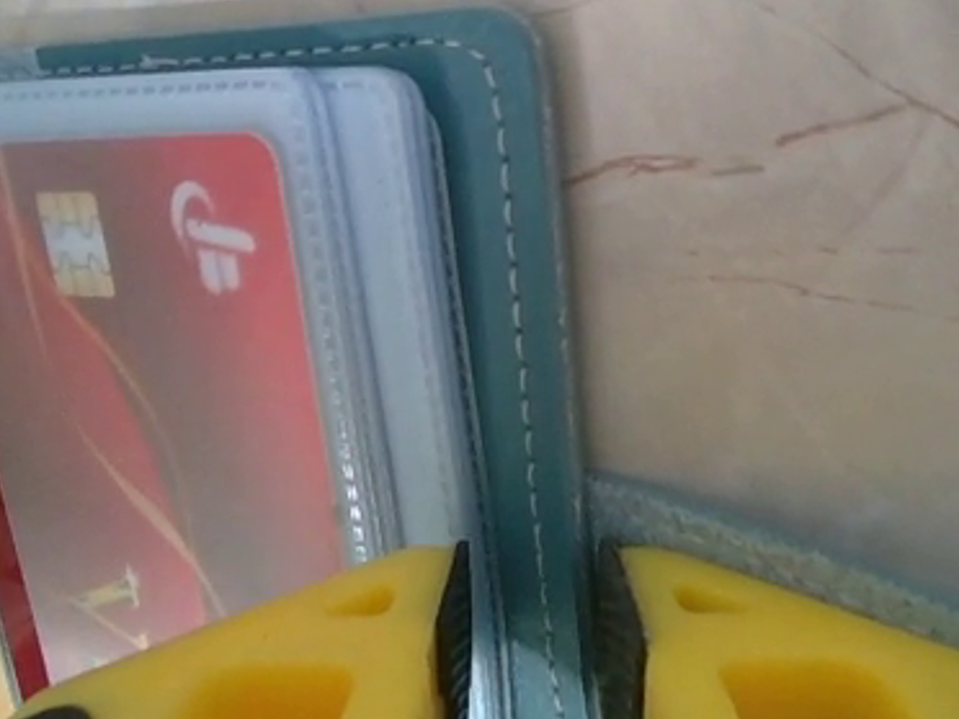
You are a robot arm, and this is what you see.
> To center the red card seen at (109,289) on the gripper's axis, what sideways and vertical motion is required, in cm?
4.3 centimetres to the left; 2.1 centimetres up.
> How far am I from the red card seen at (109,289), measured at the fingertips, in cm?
5.1 centimetres.
